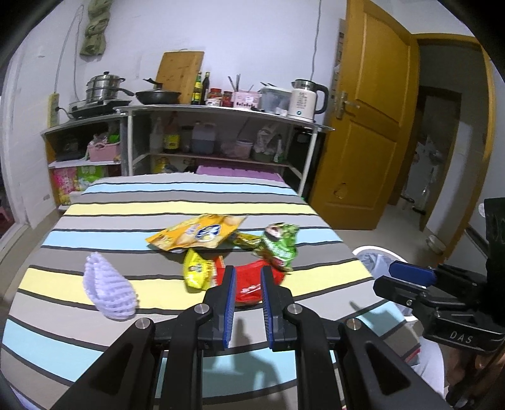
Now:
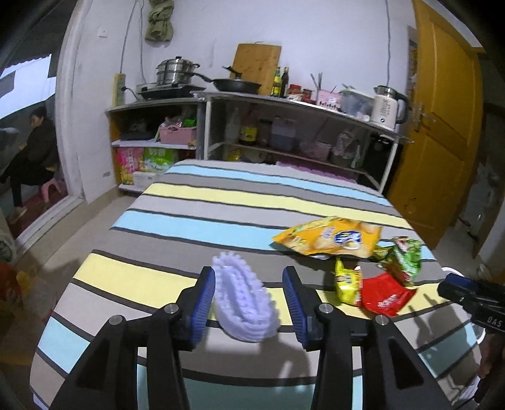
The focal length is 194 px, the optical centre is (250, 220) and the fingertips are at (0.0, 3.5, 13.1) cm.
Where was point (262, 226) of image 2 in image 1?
[146, 230]
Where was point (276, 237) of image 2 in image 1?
[149, 238]
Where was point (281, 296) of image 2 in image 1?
[144, 286]
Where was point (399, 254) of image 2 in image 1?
[268, 241]
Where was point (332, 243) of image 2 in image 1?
[193, 237]
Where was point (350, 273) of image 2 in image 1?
[202, 263]
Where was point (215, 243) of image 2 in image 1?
[107, 248]
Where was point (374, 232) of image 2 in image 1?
[236, 224]
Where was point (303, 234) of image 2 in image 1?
[171, 233]
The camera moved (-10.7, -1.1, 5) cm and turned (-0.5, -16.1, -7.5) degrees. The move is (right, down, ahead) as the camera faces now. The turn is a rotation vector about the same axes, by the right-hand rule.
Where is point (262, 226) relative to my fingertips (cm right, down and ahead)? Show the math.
Same point in image 1: (146, 230)
Lens distortion: too large to triangulate
Estimated depth ≈ 27.9 cm
Right of the camera = (x - centre x) * depth / focal length = (262 - 250) * 27.9 / 194 = 1.7 cm
Down from the camera = (y - centre y) * depth / focal length = (226 - 220) * 27.9 / 194 = 0.9 cm
Offset = (right, down, depth) - fingertips = (1.7, 0.9, 27.9) - (0.0, 3.5, 13.1) = (1.7, -2.6, 14.8) cm
If I closed now, would that point be between the fingertips? no
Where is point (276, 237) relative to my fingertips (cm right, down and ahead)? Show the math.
Same point in image 1: (149, 238)
Lens distortion: too large to triangulate
Estimated depth ≈ 23.9 cm
Right of the camera = (x - centre x) * depth / focal length = (276 - 250) * 23.9 / 194 = 3.2 cm
Down from the camera = (y - centre y) * depth / focal length = (237 - 220) * 23.9 / 194 = 2.1 cm
Offset = (right, down, depth) - fingertips = (3.2, 2.1, 23.9) - (0.0, 3.5, 13.1) = (3.2, -1.4, 10.8) cm
If I closed now, would that point be between the fingertips? no
